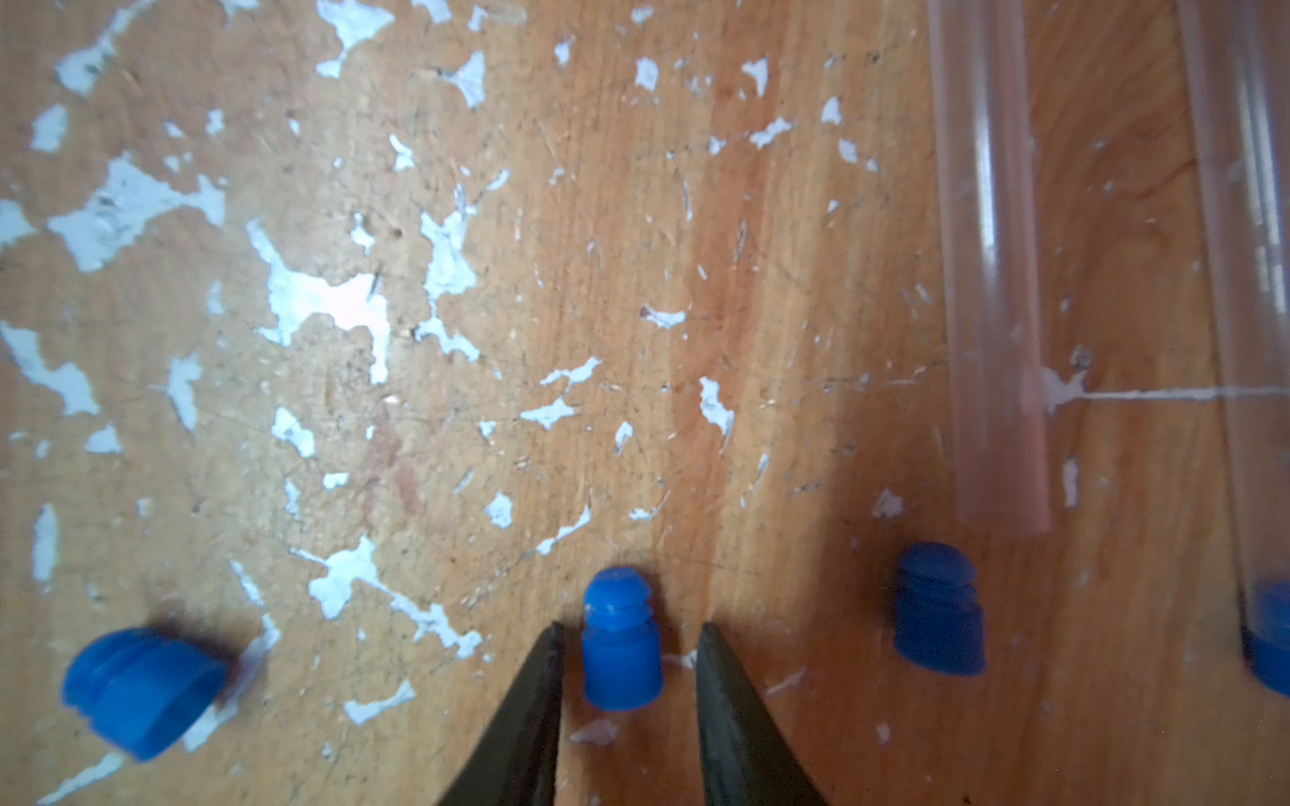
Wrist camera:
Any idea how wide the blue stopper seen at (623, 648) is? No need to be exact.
around 16 mm
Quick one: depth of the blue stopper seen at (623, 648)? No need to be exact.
around 88 mm
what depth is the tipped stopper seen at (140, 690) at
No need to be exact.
around 82 mm
